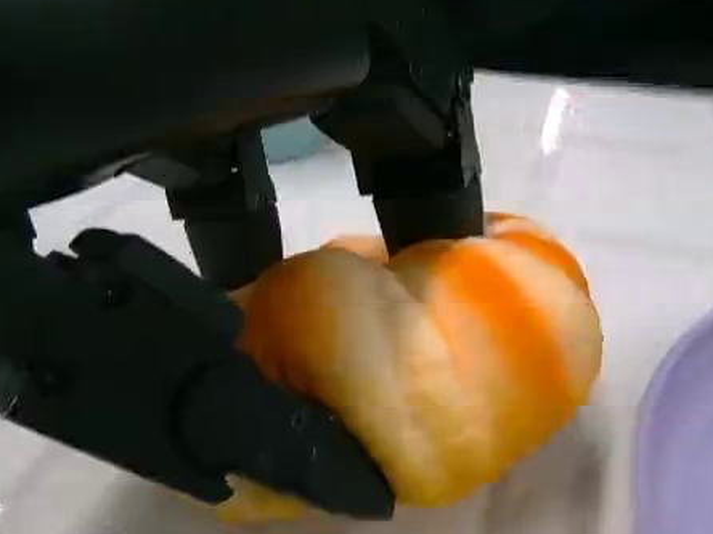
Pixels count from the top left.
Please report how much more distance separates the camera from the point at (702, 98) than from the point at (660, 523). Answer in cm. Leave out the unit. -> 21.9
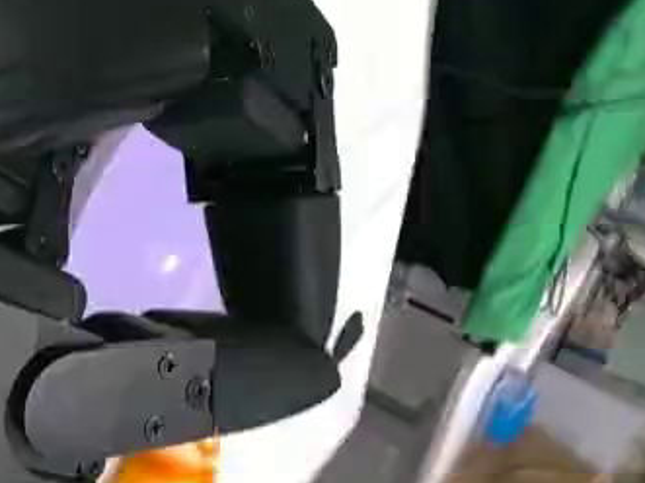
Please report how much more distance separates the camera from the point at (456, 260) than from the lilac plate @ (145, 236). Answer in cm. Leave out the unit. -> 61.1
